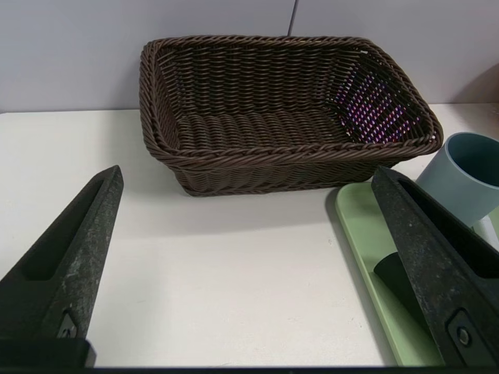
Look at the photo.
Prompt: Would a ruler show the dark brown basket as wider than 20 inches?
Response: no

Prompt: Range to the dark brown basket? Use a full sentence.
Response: Relative to the camera, the dark brown basket sits at a depth of 18.6 inches.

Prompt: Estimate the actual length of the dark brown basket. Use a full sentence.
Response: The object referred to as the dark brown basket is roughly 11.7 inches long.

